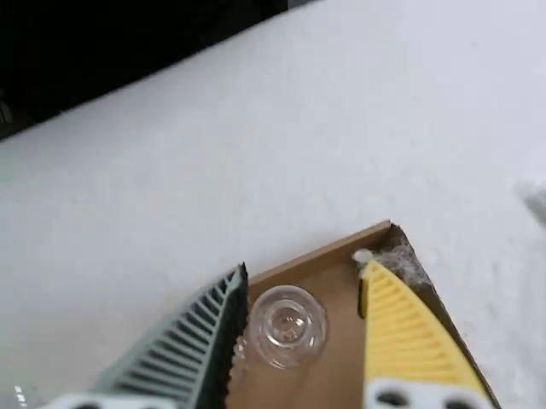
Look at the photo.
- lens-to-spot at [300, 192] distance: 305 millimeters.
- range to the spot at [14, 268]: 291 millimeters.
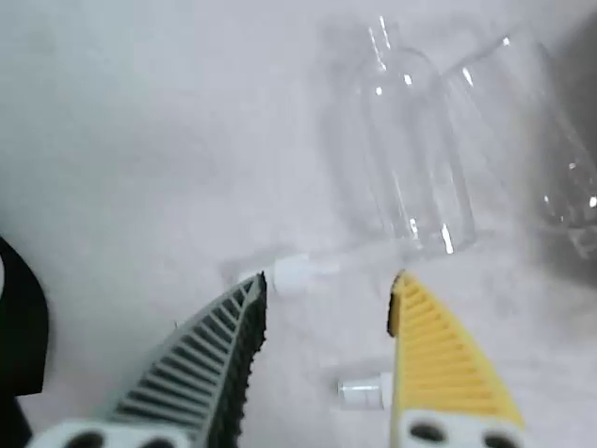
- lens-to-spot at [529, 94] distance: 213 millimeters.
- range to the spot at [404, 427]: 77 millimeters.
